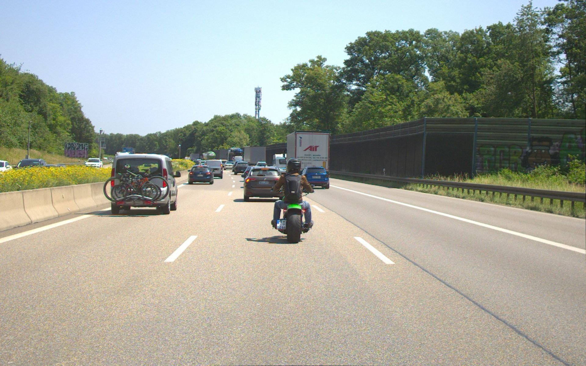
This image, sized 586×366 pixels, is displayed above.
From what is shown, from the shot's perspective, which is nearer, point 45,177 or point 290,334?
point 290,334

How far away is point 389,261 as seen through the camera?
1705cm

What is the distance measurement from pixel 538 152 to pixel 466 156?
5.38 metres

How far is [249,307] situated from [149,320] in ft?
3.94

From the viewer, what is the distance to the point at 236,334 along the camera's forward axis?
9.59 metres

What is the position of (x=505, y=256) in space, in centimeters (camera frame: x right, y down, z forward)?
(376, 135, 1837)

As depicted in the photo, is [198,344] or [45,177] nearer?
[198,344]

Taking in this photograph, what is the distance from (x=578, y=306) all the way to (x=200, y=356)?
200 inches

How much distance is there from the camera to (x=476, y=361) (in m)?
8.38

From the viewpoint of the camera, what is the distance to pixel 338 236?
23.0 m

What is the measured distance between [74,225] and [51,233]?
2.63 meters

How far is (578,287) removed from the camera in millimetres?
13610

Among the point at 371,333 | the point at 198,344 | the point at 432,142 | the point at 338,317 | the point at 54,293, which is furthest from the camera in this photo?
the point at 432,142

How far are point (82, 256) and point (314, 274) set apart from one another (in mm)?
4609

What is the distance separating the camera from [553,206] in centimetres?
3945

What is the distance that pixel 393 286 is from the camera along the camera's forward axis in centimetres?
1345

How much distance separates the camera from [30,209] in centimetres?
2559

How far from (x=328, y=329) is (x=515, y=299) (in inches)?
131

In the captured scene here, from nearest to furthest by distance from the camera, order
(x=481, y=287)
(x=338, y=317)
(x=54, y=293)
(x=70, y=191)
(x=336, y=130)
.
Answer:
(x=338, y=317), (x=54, y=293), (x=481, y=287), (x=70, y=191), (x=336, y=130)

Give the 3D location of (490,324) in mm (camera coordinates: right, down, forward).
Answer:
(1980, 1432, 10375)

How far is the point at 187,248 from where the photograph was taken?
19.1 metres

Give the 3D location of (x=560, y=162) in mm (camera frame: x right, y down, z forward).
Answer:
(16993, -1063, 65990)
